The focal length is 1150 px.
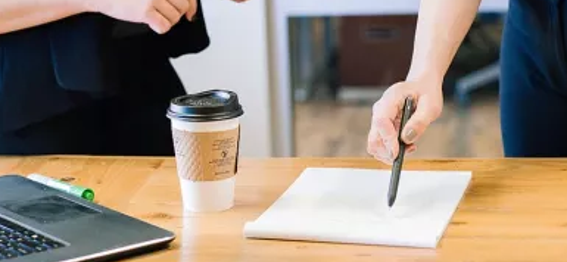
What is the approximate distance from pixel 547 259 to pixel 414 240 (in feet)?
0.46

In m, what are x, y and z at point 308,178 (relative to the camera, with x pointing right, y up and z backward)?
(0.03, -0.06, -1.47)

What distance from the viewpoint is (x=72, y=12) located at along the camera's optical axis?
1558mm

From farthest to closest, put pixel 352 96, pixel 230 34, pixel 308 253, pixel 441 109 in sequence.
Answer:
pixel 352 96, pixel 230 34, pixel 441 109, pixel 308 253

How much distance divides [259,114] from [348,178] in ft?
6.17

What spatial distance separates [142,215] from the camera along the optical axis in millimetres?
1357

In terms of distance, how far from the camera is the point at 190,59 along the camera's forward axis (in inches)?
129

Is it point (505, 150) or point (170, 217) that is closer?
point (170, 217)

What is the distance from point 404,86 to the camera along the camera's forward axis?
1.49 metres

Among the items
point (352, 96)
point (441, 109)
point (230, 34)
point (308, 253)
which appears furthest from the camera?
point (352, 96)

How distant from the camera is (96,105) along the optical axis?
176cm

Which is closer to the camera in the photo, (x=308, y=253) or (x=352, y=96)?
(x=308, y=253)

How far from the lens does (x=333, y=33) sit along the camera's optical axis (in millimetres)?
3730

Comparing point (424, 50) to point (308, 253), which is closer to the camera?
point (308, 253)

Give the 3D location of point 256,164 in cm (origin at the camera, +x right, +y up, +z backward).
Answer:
(-4, -5, -158)

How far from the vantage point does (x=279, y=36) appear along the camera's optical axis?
3.32 meters

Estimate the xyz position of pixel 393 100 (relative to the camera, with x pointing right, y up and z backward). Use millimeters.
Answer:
(138, 38, -1442)

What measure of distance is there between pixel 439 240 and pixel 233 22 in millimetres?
2101

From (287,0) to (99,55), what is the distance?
1706 mm

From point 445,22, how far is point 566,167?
0.89 ft

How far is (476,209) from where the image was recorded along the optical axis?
134 cm

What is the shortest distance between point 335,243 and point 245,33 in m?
2.08

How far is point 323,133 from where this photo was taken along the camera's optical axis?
399 centimetres
